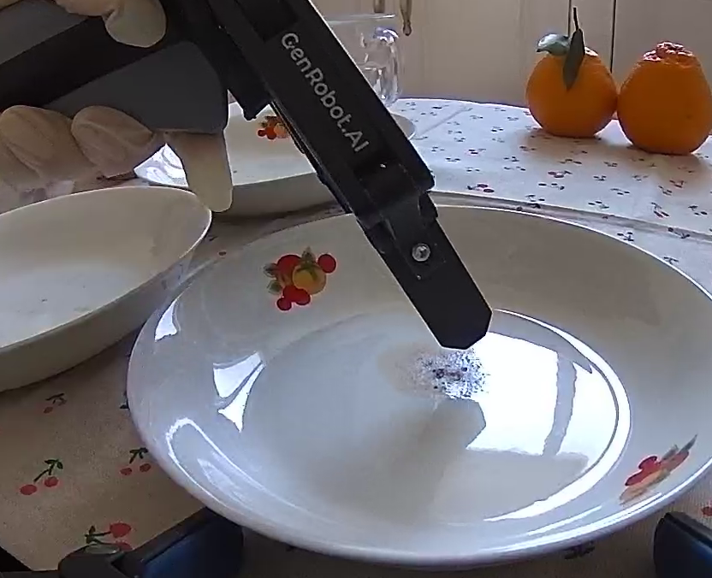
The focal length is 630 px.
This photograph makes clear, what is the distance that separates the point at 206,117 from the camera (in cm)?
19.8

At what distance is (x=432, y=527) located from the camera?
138mm

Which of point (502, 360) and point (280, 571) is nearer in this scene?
point (280, 571)

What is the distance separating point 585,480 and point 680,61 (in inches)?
16.54

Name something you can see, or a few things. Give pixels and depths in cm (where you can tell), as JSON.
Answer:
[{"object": "glass mug", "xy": [383, 54]}, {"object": "deeper white dish", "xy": [28, 285], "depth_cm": 30.5}]

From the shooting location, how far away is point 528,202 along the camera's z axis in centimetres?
35.8

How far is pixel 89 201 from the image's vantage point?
338 mm

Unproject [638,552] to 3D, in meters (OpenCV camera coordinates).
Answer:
(0.069, 0.065, 0.137)

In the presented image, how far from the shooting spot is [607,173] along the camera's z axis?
0.424 meters

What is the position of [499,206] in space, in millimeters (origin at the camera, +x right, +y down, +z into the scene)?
(81, -48, 360)

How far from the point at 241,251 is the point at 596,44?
113.6cm

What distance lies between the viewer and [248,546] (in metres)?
0.152

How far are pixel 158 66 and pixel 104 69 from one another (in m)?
0.018

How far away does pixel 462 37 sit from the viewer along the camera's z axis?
125.1 centimetres

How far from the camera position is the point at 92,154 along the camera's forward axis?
195 mm

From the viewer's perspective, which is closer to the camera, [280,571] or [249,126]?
[280,571]

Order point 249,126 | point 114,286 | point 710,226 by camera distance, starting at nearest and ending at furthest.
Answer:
1. point 114,286
2. point 710,226
3. point 249,126

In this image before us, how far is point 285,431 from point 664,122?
0.420m
